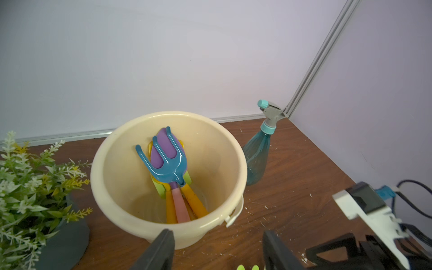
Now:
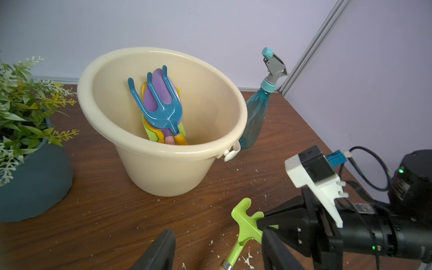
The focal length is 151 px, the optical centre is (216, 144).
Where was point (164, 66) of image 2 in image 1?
[167, 127]
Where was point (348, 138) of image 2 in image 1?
[362, 157]
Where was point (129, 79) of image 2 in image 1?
[137, 146]
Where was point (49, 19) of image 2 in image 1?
[71, 88]
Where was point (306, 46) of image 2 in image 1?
[305, 69]
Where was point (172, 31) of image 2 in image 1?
[175, 79]
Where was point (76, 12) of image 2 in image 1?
[92, 80]
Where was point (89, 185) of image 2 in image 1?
[104, 242]
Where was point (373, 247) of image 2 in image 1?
moved
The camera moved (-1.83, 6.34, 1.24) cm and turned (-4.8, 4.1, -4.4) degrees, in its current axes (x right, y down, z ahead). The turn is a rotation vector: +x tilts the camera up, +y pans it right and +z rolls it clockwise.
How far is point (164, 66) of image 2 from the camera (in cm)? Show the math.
In image 1: (167, 127)
Lens distortion: small, but non-square pixels can throw off triangulation
Estimated depth ~ 26.9 cm
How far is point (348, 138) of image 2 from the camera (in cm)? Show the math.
In image 1: (362, 157)
Lens distortion: small
Corrected for the turn = (362, 157) rotated by (4.8, -4.1, 4.4) degrees = (341, 154)
Parallax in y = 154 - 138 = 16 px
Pixels from centre = 154 - 144 = 10 px
Depth = (focal length * move down - pixels from centre * move ahead) / parallax = (151 * 6.34 - 10 * 1.24) / 16 = (957.34 - 12.4) / 16 = 944.94 / 16 = 59.1 cm
